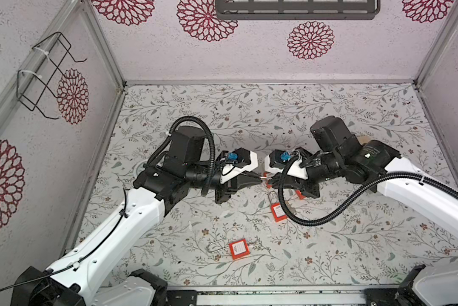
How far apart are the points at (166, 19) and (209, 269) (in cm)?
78.0
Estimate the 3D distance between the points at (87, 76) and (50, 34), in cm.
24.5
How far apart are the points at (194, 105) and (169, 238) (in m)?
0.48
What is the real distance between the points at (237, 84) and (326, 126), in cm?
69.7
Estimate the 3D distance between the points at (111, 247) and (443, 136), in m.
1.13
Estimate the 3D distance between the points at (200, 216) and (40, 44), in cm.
61.7
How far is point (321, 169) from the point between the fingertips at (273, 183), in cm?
14.3
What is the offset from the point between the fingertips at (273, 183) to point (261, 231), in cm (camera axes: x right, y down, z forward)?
-2.7, 16.3, 13.3
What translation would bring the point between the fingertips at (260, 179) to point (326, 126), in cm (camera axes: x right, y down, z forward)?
12.4, -12.7, -12.9
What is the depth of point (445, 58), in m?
1.14
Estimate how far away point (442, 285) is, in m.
0.57
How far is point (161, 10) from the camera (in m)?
1.04
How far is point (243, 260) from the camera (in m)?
0.83
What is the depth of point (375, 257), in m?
0.84
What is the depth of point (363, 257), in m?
0.84
